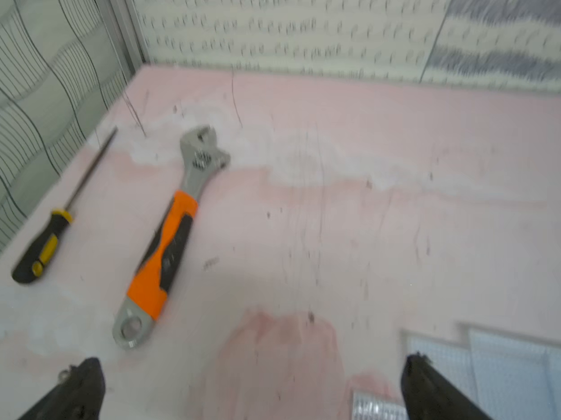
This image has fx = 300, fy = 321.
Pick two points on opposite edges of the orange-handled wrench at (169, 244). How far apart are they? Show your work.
Actual size: about 20.2 cm
Edges: (132, 348), (212, 128)
Apparent size = sqrt((212 - 132)^2 + (348 - 128)^2) = 234 px
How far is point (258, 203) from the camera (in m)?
0.263
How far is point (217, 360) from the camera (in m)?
0.192
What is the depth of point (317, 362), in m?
0.188
